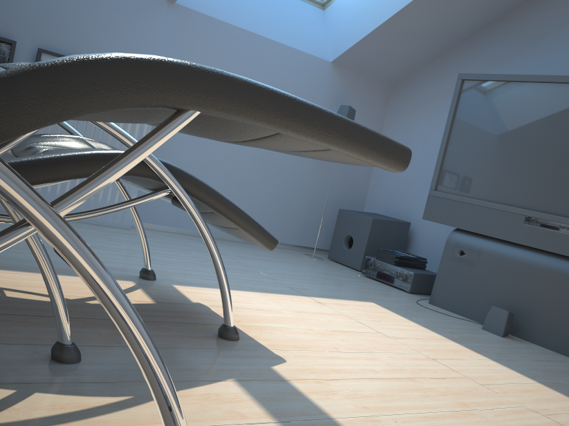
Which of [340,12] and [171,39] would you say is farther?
[340,12]

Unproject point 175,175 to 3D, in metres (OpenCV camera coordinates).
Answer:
(-0.34, -0.12, 1.91)

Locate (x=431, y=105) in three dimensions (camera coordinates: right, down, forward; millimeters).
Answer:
(1143, -835, 4795)

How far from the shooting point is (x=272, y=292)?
3017 millimetres

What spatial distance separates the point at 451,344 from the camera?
275 centimetres

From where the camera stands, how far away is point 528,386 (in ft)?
7.65

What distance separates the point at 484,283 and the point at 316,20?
252 cm

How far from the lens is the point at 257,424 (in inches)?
56.3

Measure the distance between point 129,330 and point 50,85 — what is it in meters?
0.33

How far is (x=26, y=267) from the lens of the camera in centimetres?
241

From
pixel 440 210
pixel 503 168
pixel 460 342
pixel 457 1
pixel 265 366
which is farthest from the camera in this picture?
pixel 457 1

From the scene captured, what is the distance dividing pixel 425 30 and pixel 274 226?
1.83m

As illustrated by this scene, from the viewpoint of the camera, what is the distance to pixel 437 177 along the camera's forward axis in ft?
12.8

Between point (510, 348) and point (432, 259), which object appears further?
point (432, 259)

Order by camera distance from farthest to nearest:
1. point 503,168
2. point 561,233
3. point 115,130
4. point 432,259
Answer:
point 432,259 → point 503,168 → point 561,233 → point 115,130

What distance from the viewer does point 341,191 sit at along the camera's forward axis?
5.08 meters

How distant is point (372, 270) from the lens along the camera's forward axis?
425cm

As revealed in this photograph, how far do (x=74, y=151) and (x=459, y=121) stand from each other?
8.92 feet

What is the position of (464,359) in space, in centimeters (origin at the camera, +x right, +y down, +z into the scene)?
(75, 61, 253)

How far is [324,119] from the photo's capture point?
1.00 metres

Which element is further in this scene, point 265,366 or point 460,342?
point 460,342

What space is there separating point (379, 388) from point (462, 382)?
44cm

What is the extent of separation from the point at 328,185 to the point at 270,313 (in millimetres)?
2540
